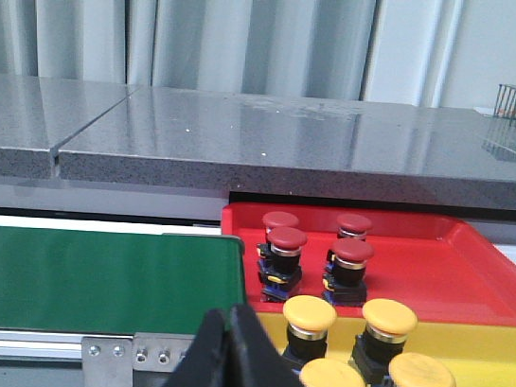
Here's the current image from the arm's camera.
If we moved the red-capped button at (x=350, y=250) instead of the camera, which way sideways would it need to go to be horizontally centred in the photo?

left

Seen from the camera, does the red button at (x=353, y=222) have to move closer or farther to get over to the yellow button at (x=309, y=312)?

closer

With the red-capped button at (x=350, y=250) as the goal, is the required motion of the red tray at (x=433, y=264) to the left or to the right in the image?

left

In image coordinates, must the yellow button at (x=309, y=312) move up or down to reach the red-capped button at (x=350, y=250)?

up

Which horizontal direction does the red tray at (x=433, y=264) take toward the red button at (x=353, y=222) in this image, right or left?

left

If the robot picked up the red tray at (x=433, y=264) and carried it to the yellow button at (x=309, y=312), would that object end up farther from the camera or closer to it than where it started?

closer

